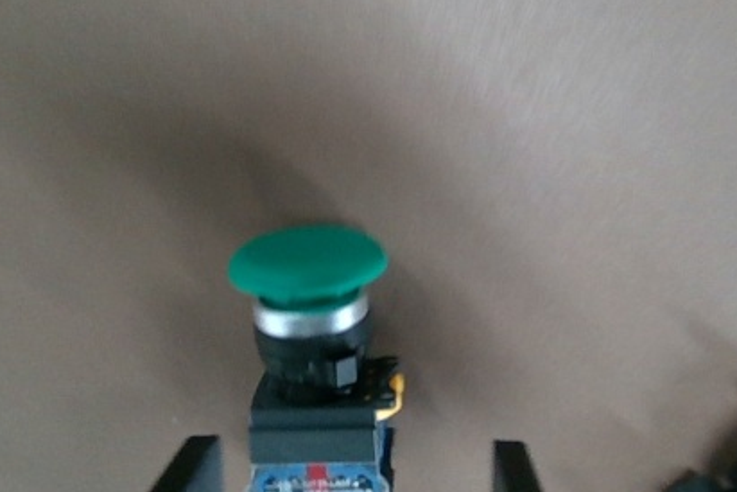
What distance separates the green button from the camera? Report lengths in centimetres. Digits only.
16.6

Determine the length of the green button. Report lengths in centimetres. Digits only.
3.8

